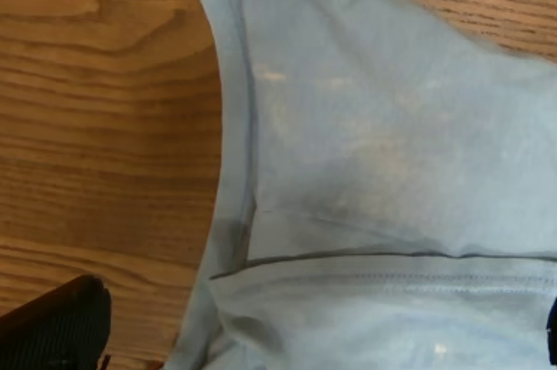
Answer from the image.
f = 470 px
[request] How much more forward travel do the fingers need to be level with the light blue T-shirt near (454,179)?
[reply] 11.4cm
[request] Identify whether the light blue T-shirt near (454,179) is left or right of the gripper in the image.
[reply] right
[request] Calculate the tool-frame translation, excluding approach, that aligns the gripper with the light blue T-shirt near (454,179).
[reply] 5.6cm right, 3.9cm down
